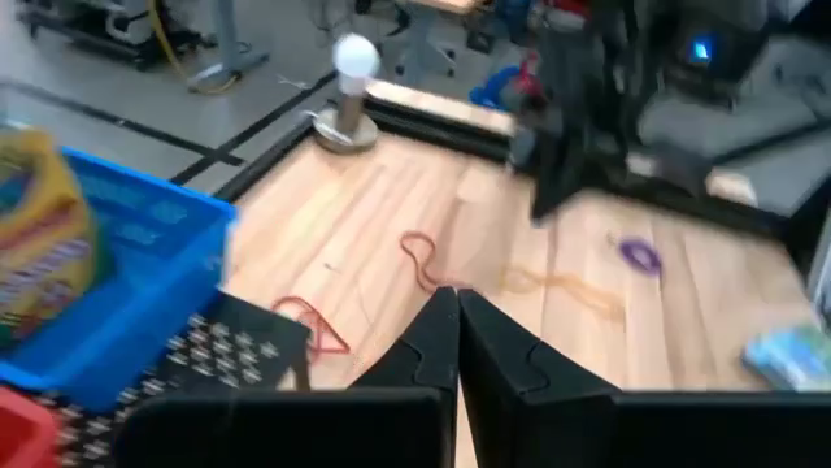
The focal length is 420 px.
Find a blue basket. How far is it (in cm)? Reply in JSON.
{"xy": [85, 356], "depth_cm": 16.0}
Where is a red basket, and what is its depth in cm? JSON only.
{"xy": [27, 420], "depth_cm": 13.9}
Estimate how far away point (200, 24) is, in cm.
285.9
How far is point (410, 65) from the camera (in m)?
2.745
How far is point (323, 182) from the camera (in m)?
0.573
